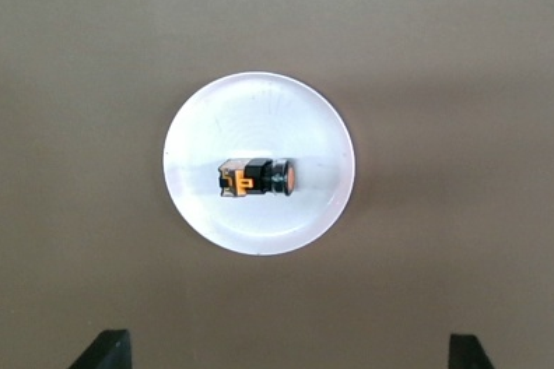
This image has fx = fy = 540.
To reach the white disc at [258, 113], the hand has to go left.
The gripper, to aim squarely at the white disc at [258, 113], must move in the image up.
